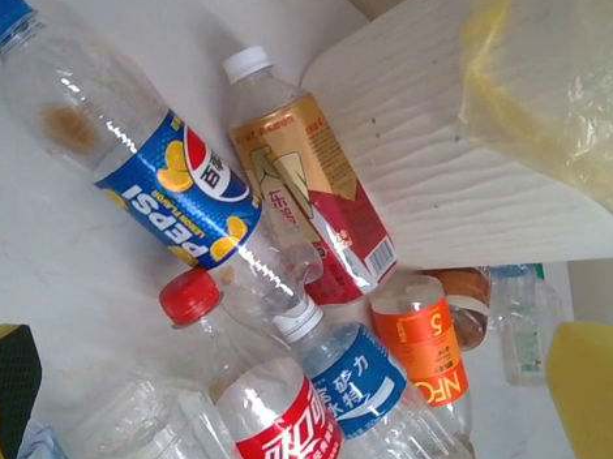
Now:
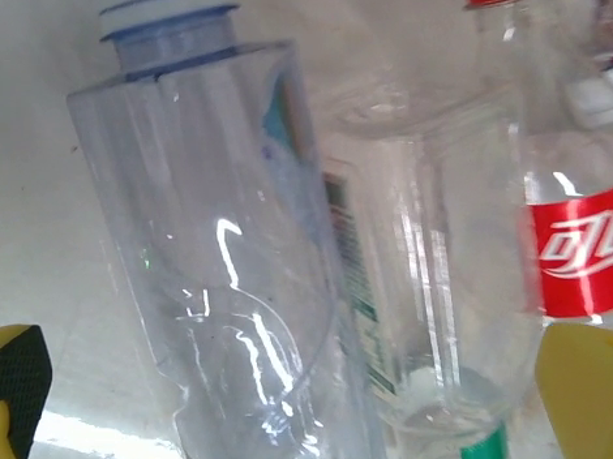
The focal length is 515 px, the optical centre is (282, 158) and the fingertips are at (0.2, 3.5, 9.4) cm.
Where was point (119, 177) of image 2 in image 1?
out of view
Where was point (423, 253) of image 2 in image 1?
out of view
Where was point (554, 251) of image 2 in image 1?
out of view
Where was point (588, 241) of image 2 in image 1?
[286, 448]
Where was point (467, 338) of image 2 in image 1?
out of view
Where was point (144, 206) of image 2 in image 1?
out of view
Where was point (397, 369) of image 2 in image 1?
out of view
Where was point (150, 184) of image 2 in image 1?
out of view
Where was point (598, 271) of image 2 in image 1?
out of view
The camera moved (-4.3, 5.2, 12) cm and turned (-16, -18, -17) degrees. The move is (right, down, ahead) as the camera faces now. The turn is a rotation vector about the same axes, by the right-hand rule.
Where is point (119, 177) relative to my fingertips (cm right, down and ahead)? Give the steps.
In image 1: out of view, so can't triangulate
Depth by eye ≈ 13.3 cm
Right of the camera = (x - centre x) · depth / focal length = (119 - 282) · 13.3 / 515 = -4.2 cm
Down from the camera = (y - centre y) · depth / focal length = (177 - 158) · 13.3 / 515 = 0.5 cm
From the fingertips = (right, down, depth) - fingertips = (-4.2, 0.5, 13.3) - (0.2, 3.5, 9.4) = (-4.4, -3.0, 3.9) cm
Between the fingers? no
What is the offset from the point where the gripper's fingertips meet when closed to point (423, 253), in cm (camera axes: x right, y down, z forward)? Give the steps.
In image 1: out of view, so can't triangulate
Depth by eye ≈ 15.0 cm
Right of the camera = (x - centre x) · depth / focal length = (423 - 282) · 15.0 / 515 = 4.1 cm
Down from the camera = (y - centre y) · depth / focal length = (253 - 158) · 15.0 / 515 = 2.8 cm
From the fingertips = (right, down, depth) - fingertips = (4.1, 2.8, 15.0) - (0.2, 3.5, 9.4) = (3.9, -0.7, 5.6) cm
Between the fingers? no
